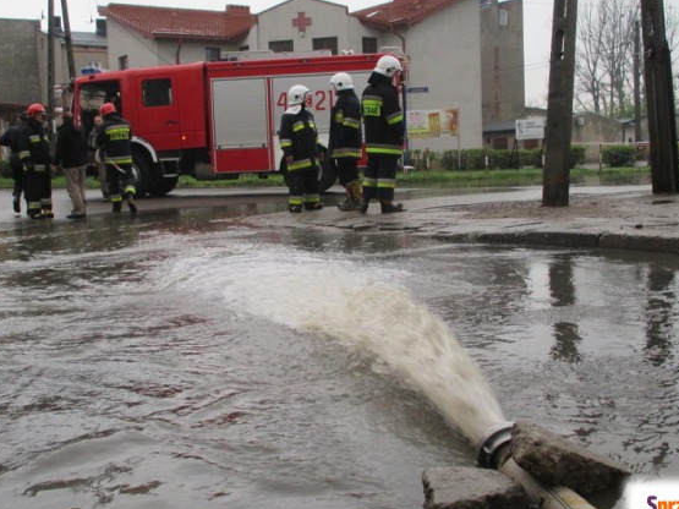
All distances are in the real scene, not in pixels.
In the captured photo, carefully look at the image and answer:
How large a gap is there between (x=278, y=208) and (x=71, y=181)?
3415mm

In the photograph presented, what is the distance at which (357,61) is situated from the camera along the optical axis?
18.3 metres

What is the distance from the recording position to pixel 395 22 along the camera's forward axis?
1625 inches

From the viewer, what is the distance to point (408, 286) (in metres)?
5.61

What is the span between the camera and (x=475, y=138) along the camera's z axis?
43181 millimetres

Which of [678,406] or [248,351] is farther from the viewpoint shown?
[248,351]

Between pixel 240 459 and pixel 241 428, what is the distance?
0.27 meters

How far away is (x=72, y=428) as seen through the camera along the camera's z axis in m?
2.95

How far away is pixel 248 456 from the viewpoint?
267 cm

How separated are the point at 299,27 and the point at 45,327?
37.1 meters

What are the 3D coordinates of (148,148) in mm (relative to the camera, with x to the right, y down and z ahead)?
(-4227, -2344, 18312)

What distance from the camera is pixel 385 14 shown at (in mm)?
43449

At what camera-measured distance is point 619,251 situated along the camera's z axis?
7208mm

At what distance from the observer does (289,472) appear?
2544 millimetres

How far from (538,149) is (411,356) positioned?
1142 inches

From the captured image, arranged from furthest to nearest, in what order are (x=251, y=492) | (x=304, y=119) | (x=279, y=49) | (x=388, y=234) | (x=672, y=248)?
(x=279, y=49)
(x=304, y=119)
(x=388, y=234)
(x=672, y=248)
(x=251, y=492)

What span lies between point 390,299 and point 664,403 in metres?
2.23

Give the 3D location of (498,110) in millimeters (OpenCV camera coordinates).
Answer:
(10022, -9074, 53040)

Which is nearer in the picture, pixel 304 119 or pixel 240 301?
pixel 240 301

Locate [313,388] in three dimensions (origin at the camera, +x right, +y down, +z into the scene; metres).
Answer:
(-0.10, 0.54, 3.35)

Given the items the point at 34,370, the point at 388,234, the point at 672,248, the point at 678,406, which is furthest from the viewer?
the point at 388,234

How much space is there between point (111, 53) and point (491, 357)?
43.2 m

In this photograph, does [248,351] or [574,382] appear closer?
[574,382]
